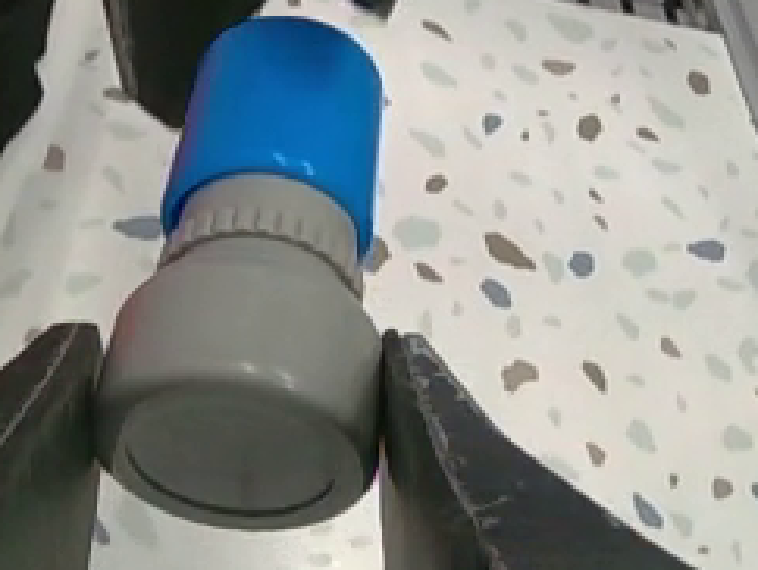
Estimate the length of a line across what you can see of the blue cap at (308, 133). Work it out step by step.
Physical span ~ 2.6 cm
Endpoints: (185, 119), (378, 141)
Apparent span = sqrt((378 - 185)**2 + (141 - 119)**2) = 194 px
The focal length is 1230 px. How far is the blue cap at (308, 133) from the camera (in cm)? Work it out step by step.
Distance from the camera = focal length * physical span / apparent span = 1230 * 2.6 / 194 = 16.5 cm
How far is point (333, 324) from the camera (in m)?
0.133
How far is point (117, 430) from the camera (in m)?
0.130
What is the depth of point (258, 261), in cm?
13.5
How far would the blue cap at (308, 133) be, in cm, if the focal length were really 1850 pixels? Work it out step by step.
Distance from the camera = focal length * physical span / apparent span = 1850 * 2.6 / 194 = 24.8 cm
